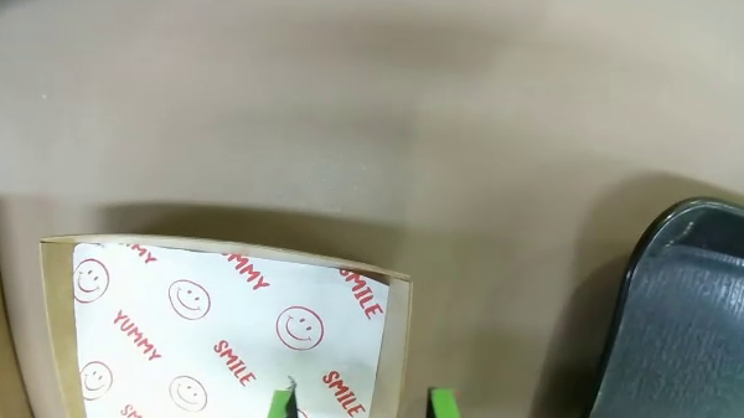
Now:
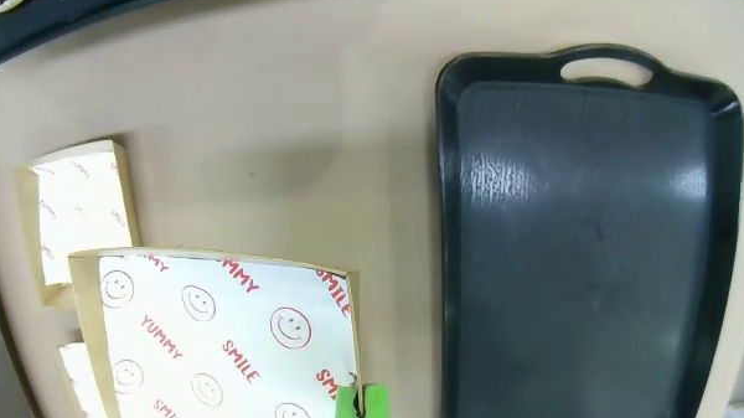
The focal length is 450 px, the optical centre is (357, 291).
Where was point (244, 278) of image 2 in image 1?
moved
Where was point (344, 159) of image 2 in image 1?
[380, 356]
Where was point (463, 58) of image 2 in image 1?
[694, 208]
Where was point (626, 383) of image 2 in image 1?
out of view
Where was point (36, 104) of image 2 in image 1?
out of view
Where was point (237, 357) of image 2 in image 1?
moved
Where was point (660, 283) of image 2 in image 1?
out of view
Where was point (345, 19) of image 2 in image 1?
[445, 33]
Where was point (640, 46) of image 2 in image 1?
out of view
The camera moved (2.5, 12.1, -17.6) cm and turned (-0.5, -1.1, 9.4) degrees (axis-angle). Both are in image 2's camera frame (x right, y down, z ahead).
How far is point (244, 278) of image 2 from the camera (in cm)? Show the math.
Same point in image 1: it moved, so can't triangulate
Depth: about 14.7 cm
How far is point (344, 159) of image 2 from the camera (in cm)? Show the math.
Same point in image 1: (380, 356)
Lens distortion: small
With the camera's turn undone = (380, 356) rotated by (0.5, 1.1, -9.4) degrees = (399, 347)
Disparity in y = 347 - 159 = 188 px
Pixels from centre = 347 - 291 = 56 px
Depth = (focal length * move down - pixels from centre * move ahead) / disparity = (450 * 12.1 - 56 * (-17.6)) / 188 = (5445 - (-985.6)) / 188 = 6430.6 / 188 = 34.2 cm
